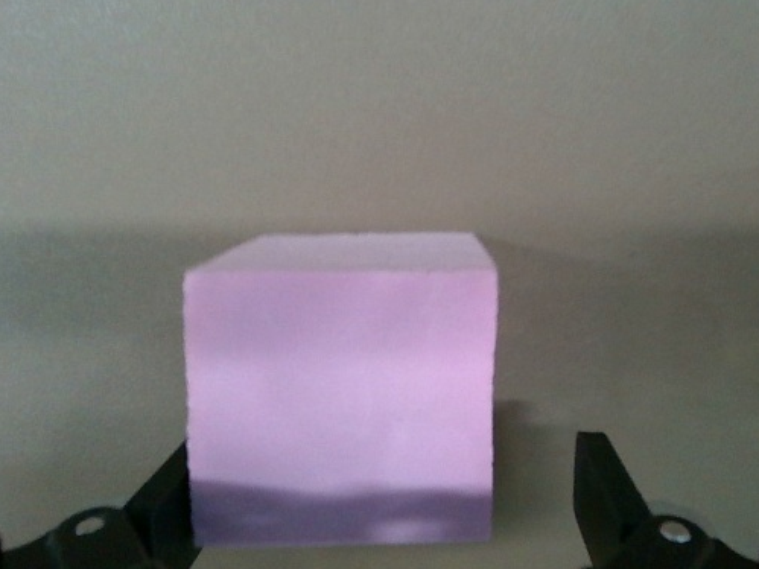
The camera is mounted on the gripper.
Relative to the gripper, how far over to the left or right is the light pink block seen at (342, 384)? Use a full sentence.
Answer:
I need to move sideways to line up with the light pink block seen at (342, 384), and the move is 0.3 inches left.
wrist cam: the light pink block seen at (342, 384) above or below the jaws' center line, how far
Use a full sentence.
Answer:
In the tool frame, the up-or-down offset from the tool line to the light pink block seen at (342, 384) is 1.5 inches up.
